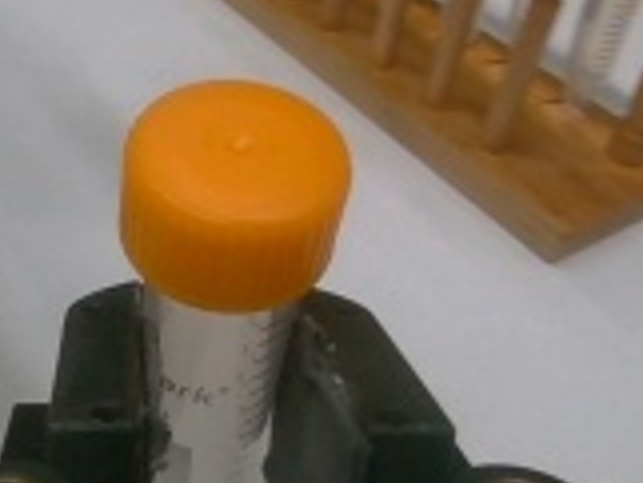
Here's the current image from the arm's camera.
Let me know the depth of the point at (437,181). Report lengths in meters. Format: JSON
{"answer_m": 0.337}
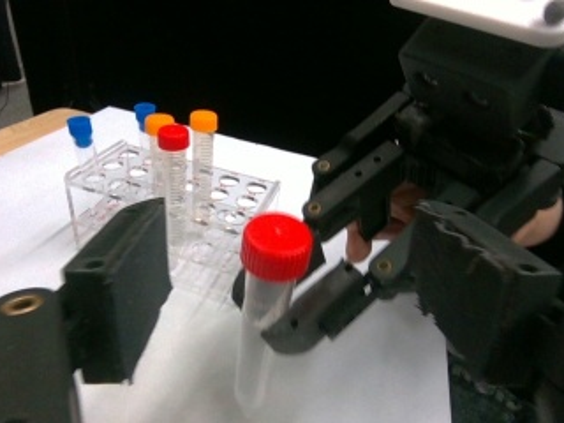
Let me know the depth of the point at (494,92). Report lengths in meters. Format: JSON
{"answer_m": 0.121}
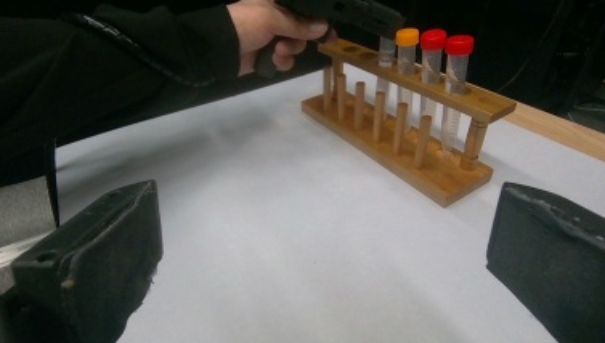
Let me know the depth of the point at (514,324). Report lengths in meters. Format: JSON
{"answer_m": 0.235}
